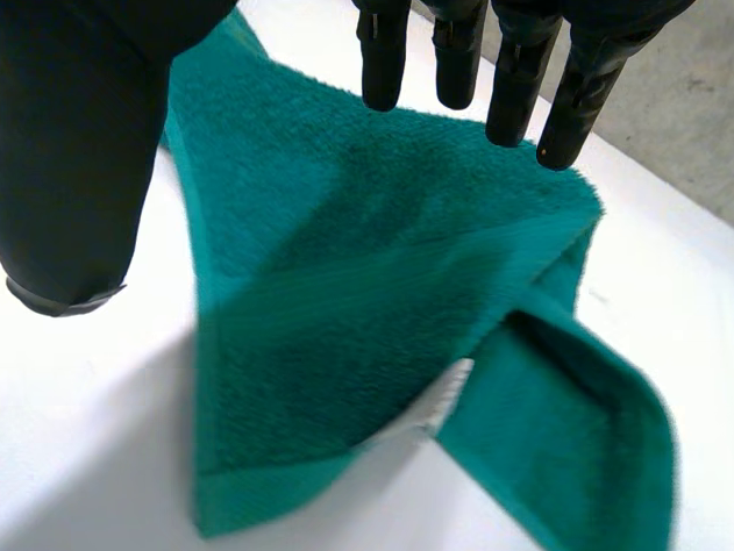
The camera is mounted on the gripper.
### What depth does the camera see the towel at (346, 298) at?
about 21.5 cm

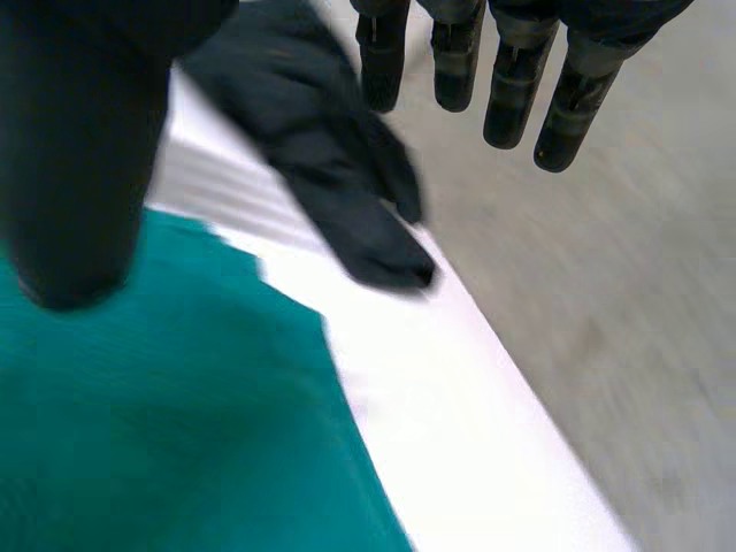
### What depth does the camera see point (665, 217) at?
about 55.9 cm

